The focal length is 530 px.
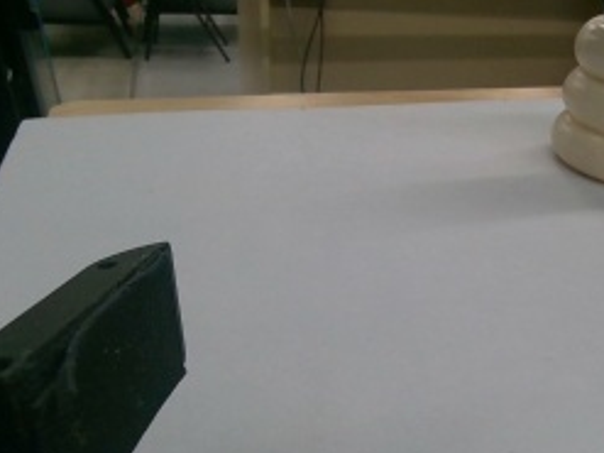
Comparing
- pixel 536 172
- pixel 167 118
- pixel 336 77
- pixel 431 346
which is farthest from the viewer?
pixel 336 77

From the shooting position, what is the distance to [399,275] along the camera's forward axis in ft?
0.829

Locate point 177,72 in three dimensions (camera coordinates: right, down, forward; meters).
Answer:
(-0.642, -0.814, 2.977)

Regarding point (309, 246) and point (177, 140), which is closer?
point (309, 246)

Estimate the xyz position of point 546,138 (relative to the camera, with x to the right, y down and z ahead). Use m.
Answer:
(0.201, -0.073, 0.414)

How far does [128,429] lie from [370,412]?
12.0 centimetres

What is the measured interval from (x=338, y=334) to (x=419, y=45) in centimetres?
158.5

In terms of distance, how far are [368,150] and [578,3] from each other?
1.669 meters

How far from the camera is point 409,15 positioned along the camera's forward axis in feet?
5.207

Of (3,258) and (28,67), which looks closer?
(3,258)

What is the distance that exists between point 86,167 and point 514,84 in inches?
67.56

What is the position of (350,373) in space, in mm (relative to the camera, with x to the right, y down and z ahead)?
(19, 56, 199)

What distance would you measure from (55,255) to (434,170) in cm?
22.9

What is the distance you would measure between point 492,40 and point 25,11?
129.0cm

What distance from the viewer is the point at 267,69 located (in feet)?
5.283

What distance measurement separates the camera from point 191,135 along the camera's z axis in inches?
15.61

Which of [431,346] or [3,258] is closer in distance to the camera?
[431,346]

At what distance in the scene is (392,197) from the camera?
32.3 centimetres

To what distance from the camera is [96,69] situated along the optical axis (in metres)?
2.986

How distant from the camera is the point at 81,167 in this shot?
349 millimetres

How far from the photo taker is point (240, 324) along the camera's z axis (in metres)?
0.224

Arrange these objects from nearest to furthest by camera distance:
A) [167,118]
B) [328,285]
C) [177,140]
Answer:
[328,285] < [177,140] < [167,118]

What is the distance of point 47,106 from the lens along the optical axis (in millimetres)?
1577
